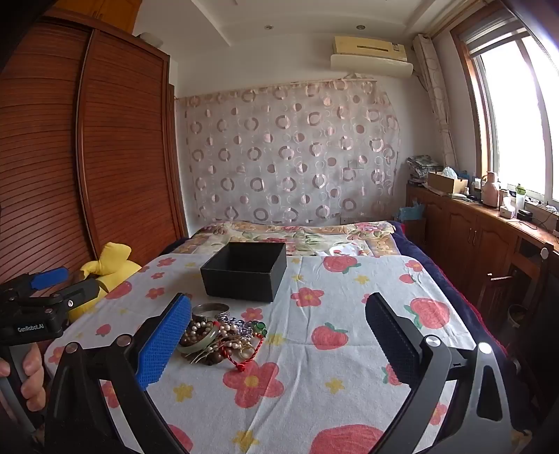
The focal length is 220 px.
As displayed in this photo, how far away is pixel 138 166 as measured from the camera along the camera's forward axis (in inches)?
38.89

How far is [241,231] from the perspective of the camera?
148.5cm

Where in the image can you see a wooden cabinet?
(489, 238)

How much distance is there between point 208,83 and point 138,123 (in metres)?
1.43

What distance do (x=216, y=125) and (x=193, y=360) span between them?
2.32 meters

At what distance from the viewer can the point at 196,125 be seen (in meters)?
2.05

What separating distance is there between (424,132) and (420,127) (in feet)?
0.24

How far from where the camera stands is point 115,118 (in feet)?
2.41

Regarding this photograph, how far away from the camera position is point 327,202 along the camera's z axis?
2.19 m

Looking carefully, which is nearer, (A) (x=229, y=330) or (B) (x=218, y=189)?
(A) (x=229, y=330)

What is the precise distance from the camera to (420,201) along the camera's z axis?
67.98 inches

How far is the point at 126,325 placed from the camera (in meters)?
0.28

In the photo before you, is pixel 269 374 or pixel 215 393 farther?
pixel 269 374

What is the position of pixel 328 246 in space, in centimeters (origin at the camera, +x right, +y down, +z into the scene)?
(28.4, 6.4, 121.0)

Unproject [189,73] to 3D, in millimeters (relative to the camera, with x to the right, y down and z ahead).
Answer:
(-1054, -1917, 1845)

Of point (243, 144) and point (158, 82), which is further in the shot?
point (243, 144)

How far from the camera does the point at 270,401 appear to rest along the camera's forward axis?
0.578 feet

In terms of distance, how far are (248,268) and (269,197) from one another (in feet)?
6.04
